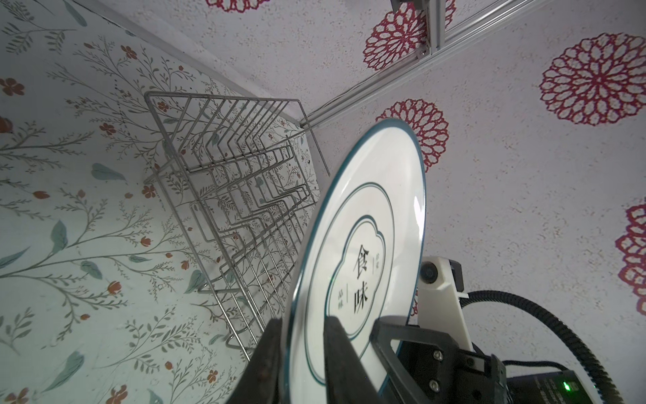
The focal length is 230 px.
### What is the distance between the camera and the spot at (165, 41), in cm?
40.1cm

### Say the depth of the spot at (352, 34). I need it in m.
0.508m

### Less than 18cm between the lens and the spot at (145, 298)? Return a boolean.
false

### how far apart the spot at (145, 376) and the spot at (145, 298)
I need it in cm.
7.3cm

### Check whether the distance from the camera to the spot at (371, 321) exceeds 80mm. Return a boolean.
true

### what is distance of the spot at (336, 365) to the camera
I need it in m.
0.066m

